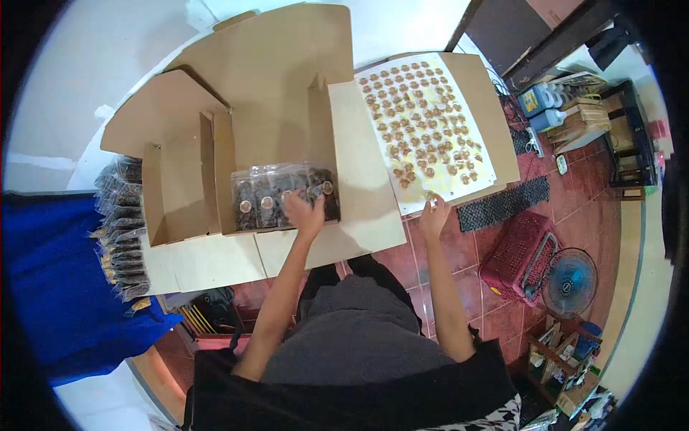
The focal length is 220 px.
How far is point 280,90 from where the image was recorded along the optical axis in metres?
0.582

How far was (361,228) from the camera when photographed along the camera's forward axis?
60.3 centimetres

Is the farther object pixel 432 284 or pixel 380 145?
pixel 380 145

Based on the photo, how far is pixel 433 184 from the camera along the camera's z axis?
1.924 ft

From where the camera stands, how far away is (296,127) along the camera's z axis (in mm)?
605

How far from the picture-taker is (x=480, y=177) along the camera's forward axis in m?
0.576

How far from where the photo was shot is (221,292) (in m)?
1.268

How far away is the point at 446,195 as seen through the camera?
586 mm

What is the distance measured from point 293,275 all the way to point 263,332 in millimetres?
117

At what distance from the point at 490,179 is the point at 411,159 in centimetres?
27.2

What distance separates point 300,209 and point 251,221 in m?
0.217

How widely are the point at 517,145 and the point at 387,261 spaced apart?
4.082 ft

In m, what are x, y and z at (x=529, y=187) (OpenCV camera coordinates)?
(1.328, -0.159, 1.151)

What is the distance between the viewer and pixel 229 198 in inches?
22.76

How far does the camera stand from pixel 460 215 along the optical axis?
117.8 centimetres

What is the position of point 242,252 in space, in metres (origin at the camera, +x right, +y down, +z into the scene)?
(-0.307, 0.131, 0.620)

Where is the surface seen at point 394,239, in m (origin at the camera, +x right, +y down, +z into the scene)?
(0.142, 0.084, 0.601)

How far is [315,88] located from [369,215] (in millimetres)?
397

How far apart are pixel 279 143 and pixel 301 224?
306mm

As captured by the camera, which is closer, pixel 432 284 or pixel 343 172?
pixel 432 284
